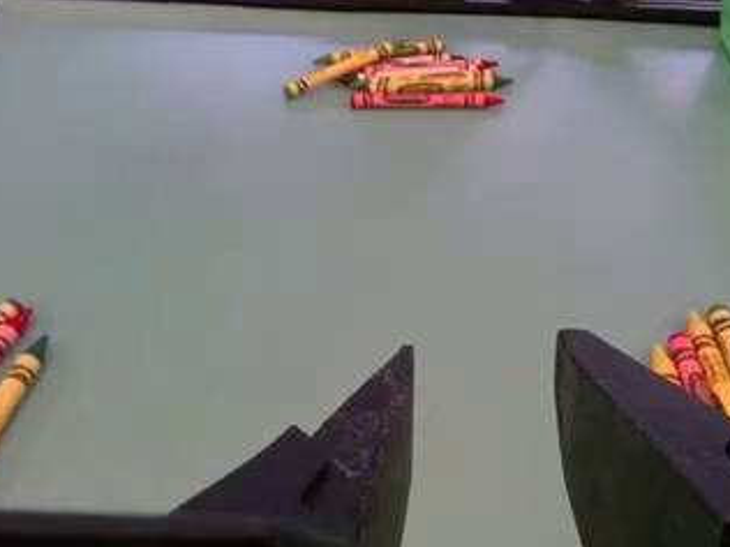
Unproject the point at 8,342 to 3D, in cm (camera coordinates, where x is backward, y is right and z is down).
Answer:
(-28.4, -13.2, 2.5)

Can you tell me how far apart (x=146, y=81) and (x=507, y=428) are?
34.6 centimetres

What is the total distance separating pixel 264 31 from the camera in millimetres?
548

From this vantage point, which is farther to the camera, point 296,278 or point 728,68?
point 728,68

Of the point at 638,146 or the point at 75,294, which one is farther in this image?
the point at 638,146

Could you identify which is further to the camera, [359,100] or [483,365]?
[359,100]

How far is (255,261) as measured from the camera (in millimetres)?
326

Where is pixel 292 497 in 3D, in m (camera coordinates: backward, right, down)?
(-0.061, -0.006, 0.018)

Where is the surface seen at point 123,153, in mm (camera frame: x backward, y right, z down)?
(-406, -130, -65)

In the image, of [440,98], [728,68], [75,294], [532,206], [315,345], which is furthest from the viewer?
[728,68]

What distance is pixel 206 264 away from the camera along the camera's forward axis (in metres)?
0.33

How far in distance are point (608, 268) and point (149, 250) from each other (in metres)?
0.20

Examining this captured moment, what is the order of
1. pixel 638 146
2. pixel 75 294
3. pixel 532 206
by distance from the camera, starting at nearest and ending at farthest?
pixel 75 294
pixel 532 206
pixel 638 146

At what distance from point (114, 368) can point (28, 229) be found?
0.11 m

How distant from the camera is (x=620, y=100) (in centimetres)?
44.0

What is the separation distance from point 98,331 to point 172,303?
1.16 inches

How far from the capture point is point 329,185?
0.37 metres

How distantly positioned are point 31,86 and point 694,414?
496 millimetres

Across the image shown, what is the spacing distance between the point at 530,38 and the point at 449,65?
8.8cm

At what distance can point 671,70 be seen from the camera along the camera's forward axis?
476mm

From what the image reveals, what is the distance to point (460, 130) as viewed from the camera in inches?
16.39

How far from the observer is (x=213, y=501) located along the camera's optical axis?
0.204ft

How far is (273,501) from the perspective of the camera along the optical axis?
0.199 ft
